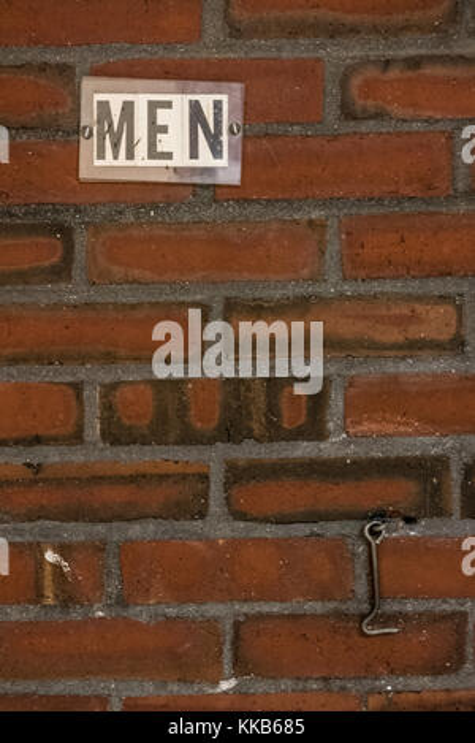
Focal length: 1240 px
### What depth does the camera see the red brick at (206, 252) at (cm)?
about 113.3 cm

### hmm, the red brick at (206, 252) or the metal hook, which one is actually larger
the red brick

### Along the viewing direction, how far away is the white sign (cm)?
about 112.1 cm

